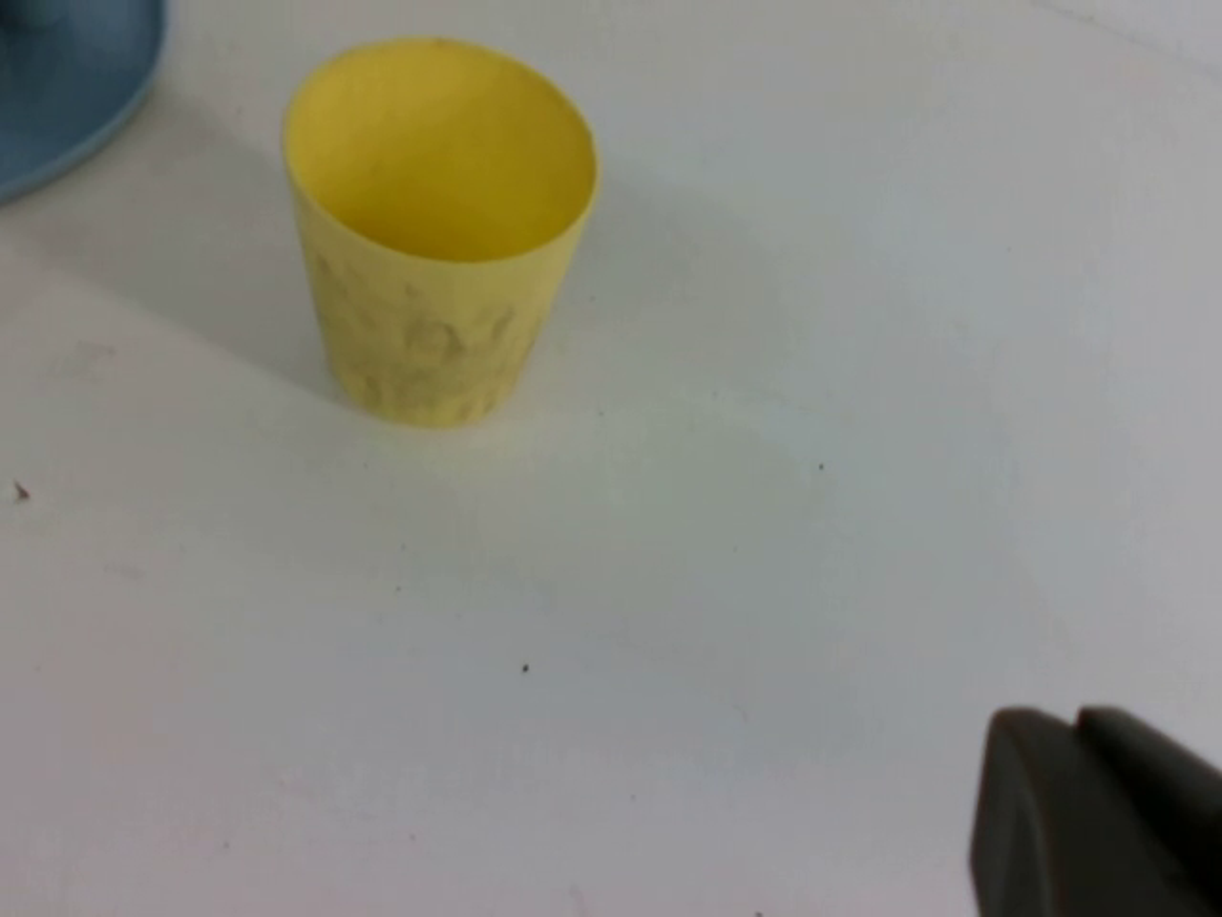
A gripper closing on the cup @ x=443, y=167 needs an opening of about 7.3 centimetres.
